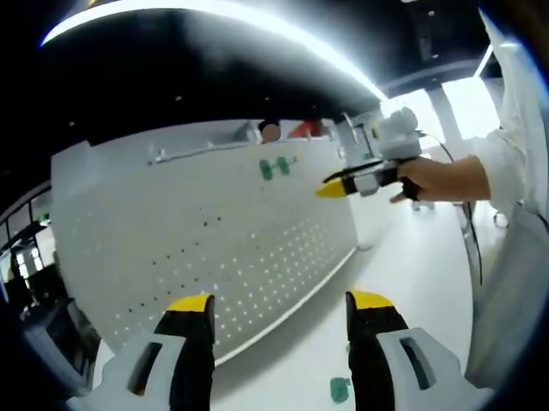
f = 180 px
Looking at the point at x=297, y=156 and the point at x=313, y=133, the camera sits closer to the point at x=297, y=156.
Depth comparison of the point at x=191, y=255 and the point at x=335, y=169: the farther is the point at x=335, y=169.
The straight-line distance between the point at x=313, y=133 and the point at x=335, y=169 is 168.0 inches.
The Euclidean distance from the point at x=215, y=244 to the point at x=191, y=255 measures 1.8 inches.
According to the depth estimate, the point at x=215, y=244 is 11.3 inches from the camera.
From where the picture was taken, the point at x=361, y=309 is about 3.1 inches away.
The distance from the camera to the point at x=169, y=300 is 8.8 inches.
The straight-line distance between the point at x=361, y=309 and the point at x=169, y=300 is 10.7 inches.
